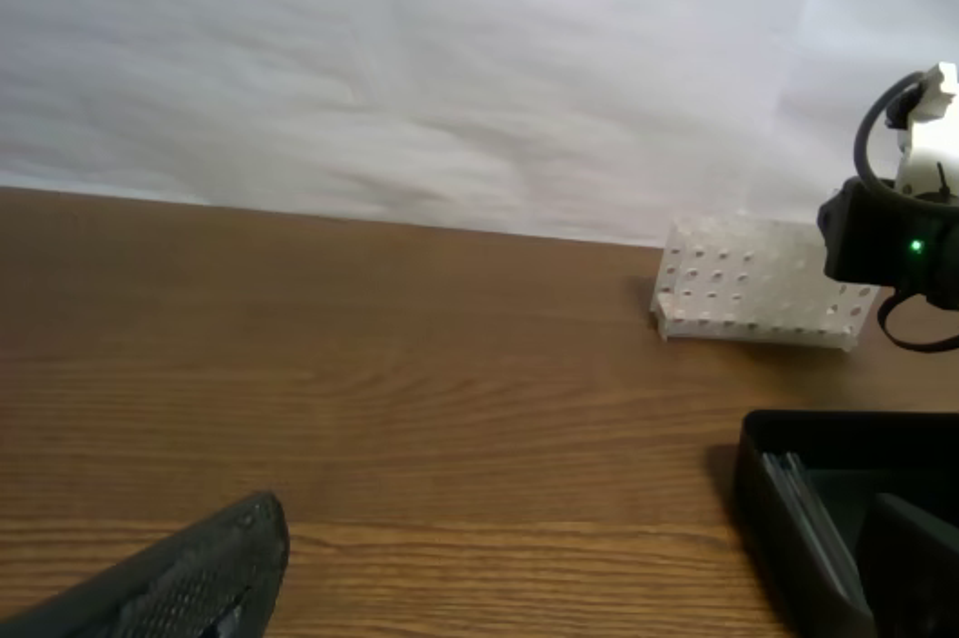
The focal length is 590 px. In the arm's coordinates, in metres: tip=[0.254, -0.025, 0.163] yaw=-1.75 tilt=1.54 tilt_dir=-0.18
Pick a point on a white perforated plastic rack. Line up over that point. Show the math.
White perforated plastic rack: at (747, 290)
Going straight down, the gripper lands: below the image
Error right in the image ≈ 0.144 m
Error up in the image ≈ 0.381 m
Image right, in the arm's axes = (cos(yaw), sin(yaw)) = (cos(-1.75), sin(-1.75)) = (-0.178, -0.984)
Image up, in the arm's axes = (-sin(yaw), cos(yaw)) = (0.984, -0.178)
Move = error right · image right + error up · image up = 0.144 · (-0.178, -0.984) + 0.381 · (0.984, -0.178) = (0.349, -0.210) m
New position = tip + move = (0.254, -0.025) + (0.349, -0.210) = (0.603, -0.235) m
Distance to move = √(0.349² + (-0.210)²) = 0.407 m
Lined up before the move (within 0.02 m)? 0.407 ≥ 0.02, so no
